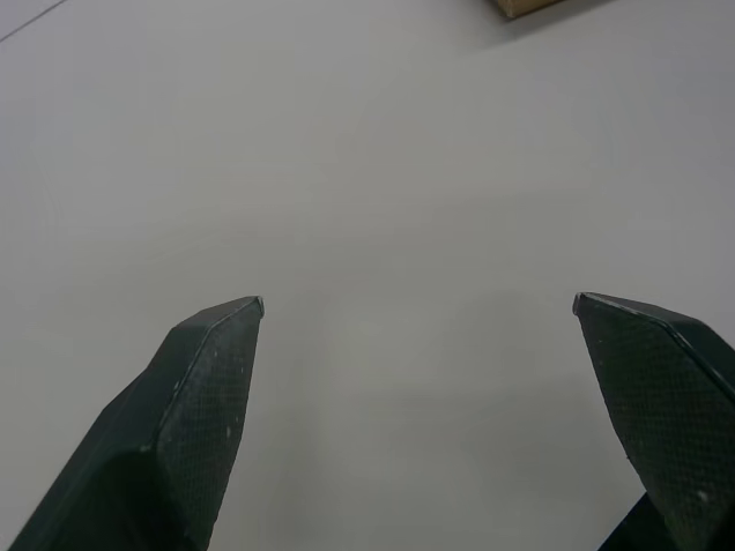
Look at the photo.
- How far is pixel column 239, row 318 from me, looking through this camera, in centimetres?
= 8.7
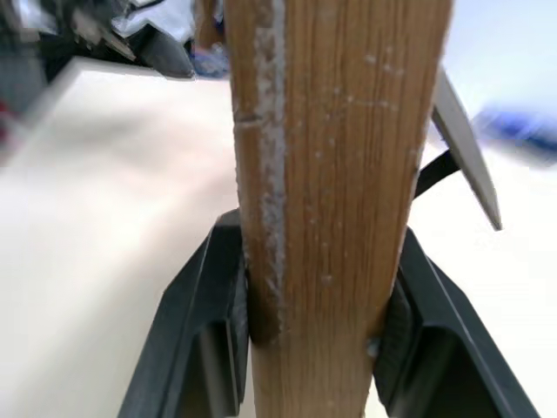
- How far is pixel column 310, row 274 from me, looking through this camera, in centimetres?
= 6.1
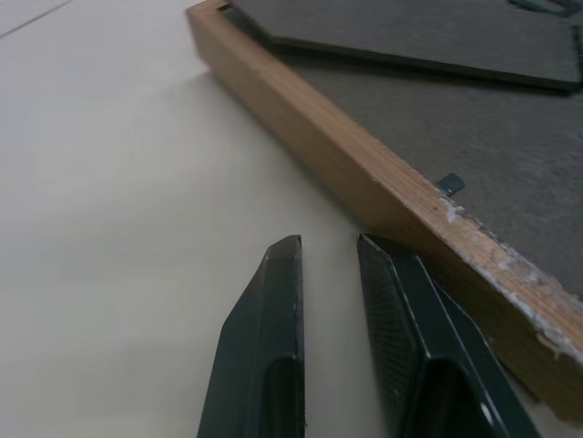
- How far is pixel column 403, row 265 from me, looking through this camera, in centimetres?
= 7.7
